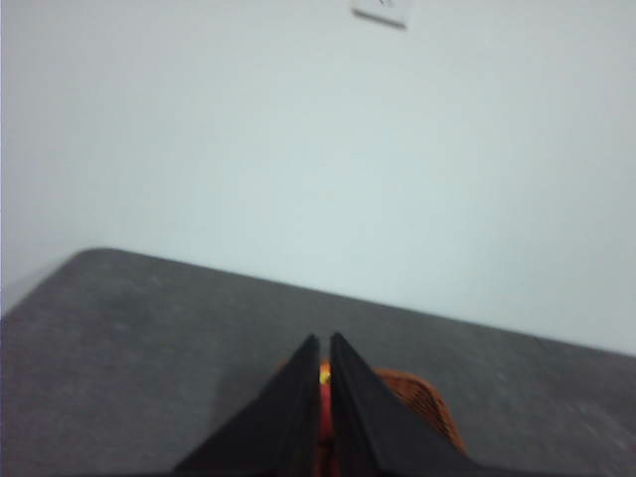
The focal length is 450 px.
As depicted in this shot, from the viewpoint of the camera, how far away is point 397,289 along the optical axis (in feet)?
2.76

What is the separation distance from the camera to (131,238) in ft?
2.51

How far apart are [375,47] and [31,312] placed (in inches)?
23.16

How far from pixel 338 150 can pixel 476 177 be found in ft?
0.78

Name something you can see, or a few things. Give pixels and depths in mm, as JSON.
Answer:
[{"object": "basket", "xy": [421, 401], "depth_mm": 534}]

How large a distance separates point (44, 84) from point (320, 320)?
0.55 m

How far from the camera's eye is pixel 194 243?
77.6 centimetres

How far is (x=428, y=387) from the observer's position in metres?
0.54

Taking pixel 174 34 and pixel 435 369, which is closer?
pixel 174 34

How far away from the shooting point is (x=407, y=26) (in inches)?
25.96

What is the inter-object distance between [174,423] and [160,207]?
38.6 centimetres

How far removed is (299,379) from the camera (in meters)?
0.10

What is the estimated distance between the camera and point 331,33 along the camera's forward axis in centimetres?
65.5

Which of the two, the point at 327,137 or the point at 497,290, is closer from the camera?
the point at 327,137

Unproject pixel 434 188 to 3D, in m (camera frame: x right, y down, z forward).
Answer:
(0.184, -0.086, 0.761)

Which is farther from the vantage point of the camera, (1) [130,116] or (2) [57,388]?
(1) [130,116]

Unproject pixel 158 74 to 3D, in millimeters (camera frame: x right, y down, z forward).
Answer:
(-245, -242, 664)

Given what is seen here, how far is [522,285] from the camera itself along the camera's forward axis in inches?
33.53
